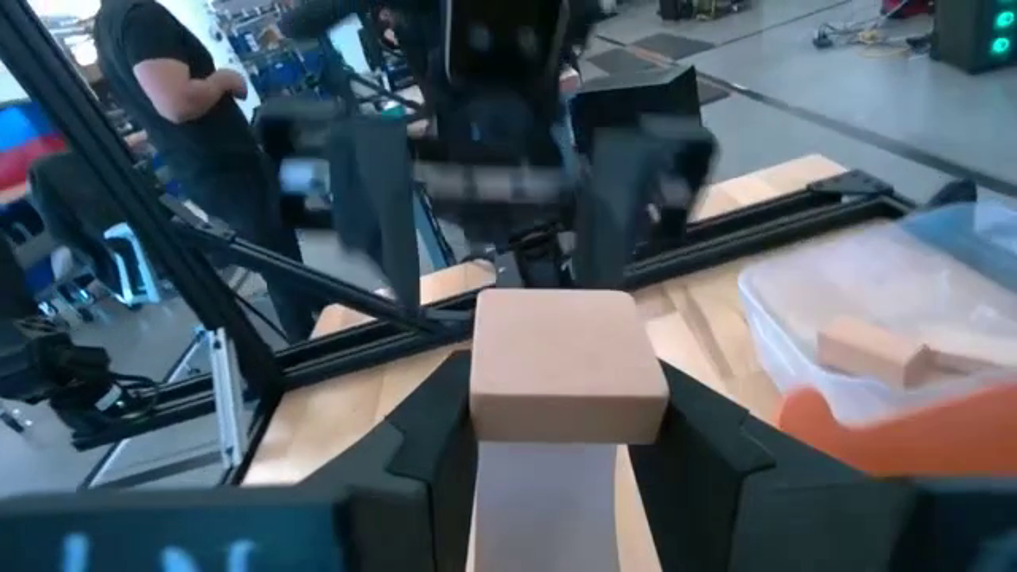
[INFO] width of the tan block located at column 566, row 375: 3.1 centimetres
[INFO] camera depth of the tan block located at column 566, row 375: 8.3 centimetres
